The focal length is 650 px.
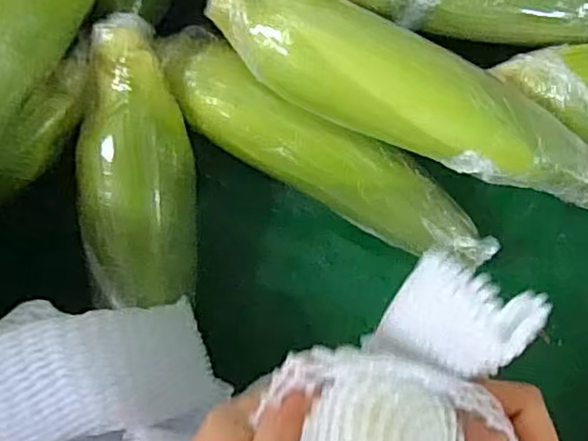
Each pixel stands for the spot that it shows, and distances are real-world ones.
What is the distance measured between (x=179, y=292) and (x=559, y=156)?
0.24 metres

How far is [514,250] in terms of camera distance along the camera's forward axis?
42.9cm

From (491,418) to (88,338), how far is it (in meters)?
0.20

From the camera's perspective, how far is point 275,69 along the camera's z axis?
349 millimetres

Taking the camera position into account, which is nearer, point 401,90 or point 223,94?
point 401,90

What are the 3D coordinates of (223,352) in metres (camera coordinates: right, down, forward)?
(-0.042, 0.085, 0.445)

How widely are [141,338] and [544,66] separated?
0.28 m

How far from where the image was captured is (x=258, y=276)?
45.1 cm

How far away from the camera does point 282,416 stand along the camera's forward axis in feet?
0.95

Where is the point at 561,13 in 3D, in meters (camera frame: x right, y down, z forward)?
(0.163, -0.127, 0.366)

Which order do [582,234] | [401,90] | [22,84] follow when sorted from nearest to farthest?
[401,90] < [22,84] < [582,234]

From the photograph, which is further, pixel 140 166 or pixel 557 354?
pixel 557 354

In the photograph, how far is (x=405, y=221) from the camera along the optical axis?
39.1cm

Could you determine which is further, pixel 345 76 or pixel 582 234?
pixel 582 234

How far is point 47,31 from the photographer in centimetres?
37.9

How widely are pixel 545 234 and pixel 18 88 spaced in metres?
0.33

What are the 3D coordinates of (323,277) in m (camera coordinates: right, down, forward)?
(0.022, 0.038, 0.442)

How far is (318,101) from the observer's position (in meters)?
0.35

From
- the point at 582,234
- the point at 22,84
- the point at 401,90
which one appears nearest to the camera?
the point at 401,90

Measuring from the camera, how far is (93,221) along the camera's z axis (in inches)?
15.60

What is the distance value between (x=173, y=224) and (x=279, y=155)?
0.248ft

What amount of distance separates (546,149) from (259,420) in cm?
20.0

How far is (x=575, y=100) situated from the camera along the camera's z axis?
0.36 m
